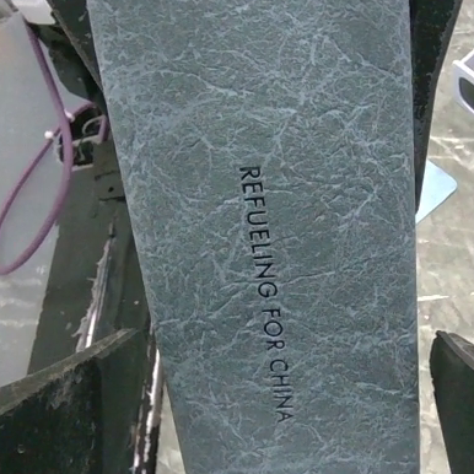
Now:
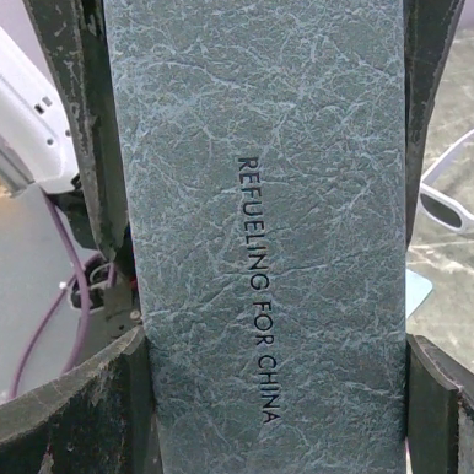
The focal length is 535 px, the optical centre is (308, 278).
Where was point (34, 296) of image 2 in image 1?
[18, 143]
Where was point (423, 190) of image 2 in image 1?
[464, 75]
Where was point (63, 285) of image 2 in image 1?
[49, 135]
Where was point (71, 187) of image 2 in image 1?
[52, 20]
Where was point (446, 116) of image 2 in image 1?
out of view
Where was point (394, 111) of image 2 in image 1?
moved
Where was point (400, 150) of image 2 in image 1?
moved
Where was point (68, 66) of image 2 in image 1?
moved
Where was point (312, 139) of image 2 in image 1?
moved
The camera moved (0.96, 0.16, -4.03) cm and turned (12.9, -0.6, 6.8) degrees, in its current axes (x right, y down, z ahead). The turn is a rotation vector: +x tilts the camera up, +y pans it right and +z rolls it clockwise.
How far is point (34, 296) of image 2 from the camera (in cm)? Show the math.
Match in image 1: (18, 143)
Lens distortion: small
Without the rotation = (18, 143) rotated by (-12.9, 0.6, -6.8) degrees = (25, 300)
Parallax in x = 25 - 34 = -9 px, too small to triangulate
Depth by eye ≈ 63.9 cm
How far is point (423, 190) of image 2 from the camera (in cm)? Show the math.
Match in image 1: (464, 75)
Lens distortion: small
Without the rotation = (464, 75) rotated by (-12.9, 0.6, -6.8) degrees = (444, 187)
Parallax in x = 444 - 423 = 21 px
Pixels from centre = 444 - 308 = 136 px
Depth = (focal length · move right - pixels from centre · move ahead) / parallax = (535 · 0.96 - 136 · (-4.03)) / 21 = (513.6 - (-548.08)) / 21 = 1061.68 / 21 = 50.6 cm
